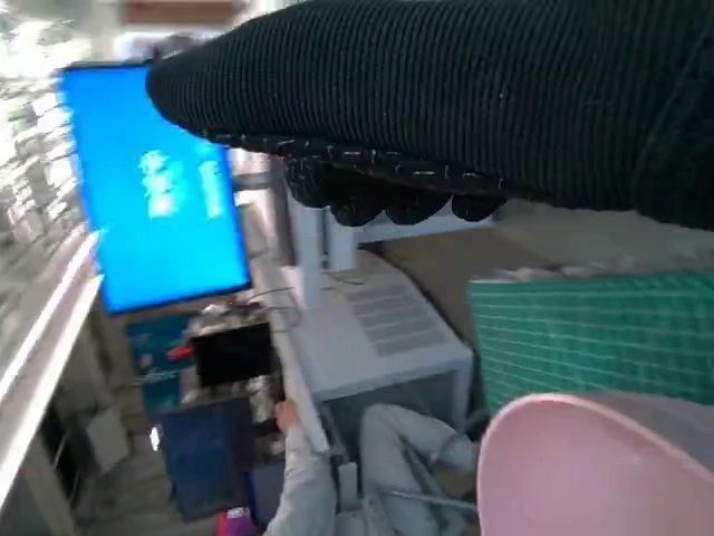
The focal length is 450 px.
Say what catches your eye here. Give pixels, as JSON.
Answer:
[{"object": "glove", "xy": [469, 101]}]

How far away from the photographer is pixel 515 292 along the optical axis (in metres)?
0.412

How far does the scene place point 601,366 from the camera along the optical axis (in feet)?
1.057

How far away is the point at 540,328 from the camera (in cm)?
38.1

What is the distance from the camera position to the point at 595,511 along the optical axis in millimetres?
209

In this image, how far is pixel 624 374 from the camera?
303 mm

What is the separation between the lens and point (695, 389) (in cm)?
25.7

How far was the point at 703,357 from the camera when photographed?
9.86 inches

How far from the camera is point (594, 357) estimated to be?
328 millimetres

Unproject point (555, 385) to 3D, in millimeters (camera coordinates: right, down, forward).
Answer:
(165, 99, 369)
